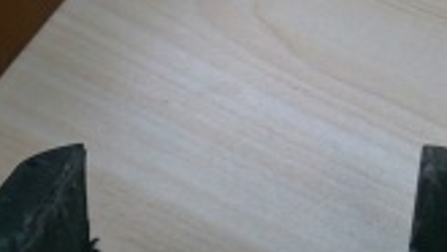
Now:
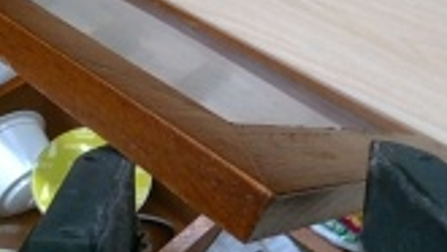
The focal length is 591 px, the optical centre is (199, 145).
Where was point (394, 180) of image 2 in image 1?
on the gripper
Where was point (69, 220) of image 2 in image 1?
on the gripper
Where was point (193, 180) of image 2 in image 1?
moved
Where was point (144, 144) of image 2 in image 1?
moved
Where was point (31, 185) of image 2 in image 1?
out of view
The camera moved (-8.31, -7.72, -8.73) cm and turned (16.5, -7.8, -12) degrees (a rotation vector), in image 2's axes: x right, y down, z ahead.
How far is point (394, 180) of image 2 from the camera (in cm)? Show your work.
Same point in image 1: it moves with the camera, so can't triangulate
Depth by eye ≈ 8.5 cm
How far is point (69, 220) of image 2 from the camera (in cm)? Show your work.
Same point in image 1: it moves with the camera, so can't triangulate
Depth by eye ≈ 7.4 cm
